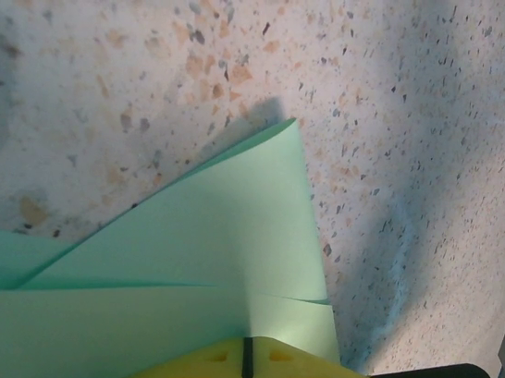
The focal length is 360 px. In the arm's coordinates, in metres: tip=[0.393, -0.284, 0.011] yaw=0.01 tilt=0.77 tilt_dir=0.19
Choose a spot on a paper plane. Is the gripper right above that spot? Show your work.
Paper plane: pixel (178, 268)
Where the gripper would land: (243, 350)
Error right in the image ≈ -0.018 m
Error up in the image ≈ 0.031 m
Image right, in the arm's axes = (cos(yaw), sin(yaw)) = (cos(0.01), sin(0.01)) = (1.000, 0.010)
Image up, in the arm's axes = (-sin(yaw), cos(yaw)) = (-0.010, 1.000)
Move = error right * image right + error up * image up = -0.018 * (1.000, 0.010) + 0.031 * (-0.010, 1.000) = (-0.018, 0.031) m
Goal = tip + move = (0.393, -0.284) + (-0.018, 0.031) = (0.375, -0.253) m
Length of the move = sqrt((-0.018)^2 + 0.031^2) = 0.036 m
Lined up (within 0.02 m)? 0.036 >= 0.02, so no
